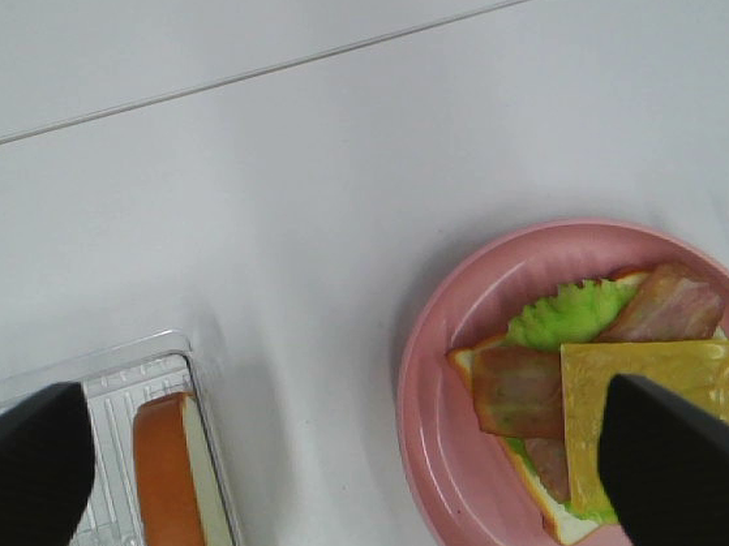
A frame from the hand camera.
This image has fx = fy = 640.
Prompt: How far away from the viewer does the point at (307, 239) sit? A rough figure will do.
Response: 376 millimetres

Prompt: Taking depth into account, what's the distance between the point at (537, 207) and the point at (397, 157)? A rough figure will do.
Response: 88 millimetres

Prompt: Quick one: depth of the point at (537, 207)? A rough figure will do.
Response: 382 millimetres

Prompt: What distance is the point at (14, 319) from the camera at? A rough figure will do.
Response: 363 millimetres

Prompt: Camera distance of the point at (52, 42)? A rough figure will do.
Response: 391 millimetres

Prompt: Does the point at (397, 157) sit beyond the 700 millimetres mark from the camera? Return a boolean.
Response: false

